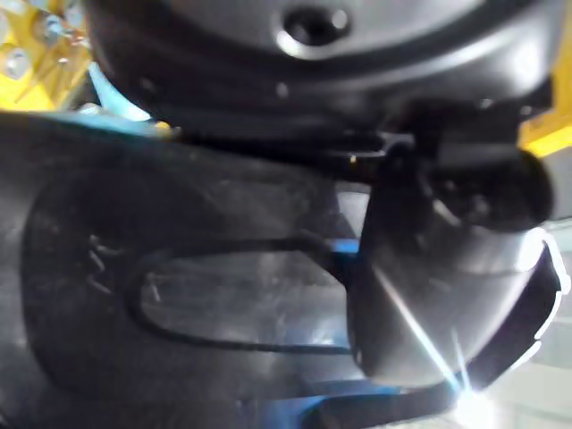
Between the surface at <340, 119> and the surface at <155, 273>, how much farther out is the latter? -> 2.2 centimetres.
I'd like the distance from the camera to the surface at <164, 292>. -> 7.8 centimetres.
What's the camera depth reading for the surface at <293, 214>? -> 7.7 centimetres.
Need the closer of the surface at <248, 81> and the surface at <82, 123> to the camera. -> The surface at <248, 81>.
Now find how far the surface at <82, 123> is from the surface at <21, 340>. -> 6.0 centimetres.
Estimate how far from the lens the surface at <21, 340> is. -> 6.9 centimetres.
I need the actual distance from the surface at <164, 292> to the surface at <293, 214>, not the on-screen one. -> 4.4 centimetres.
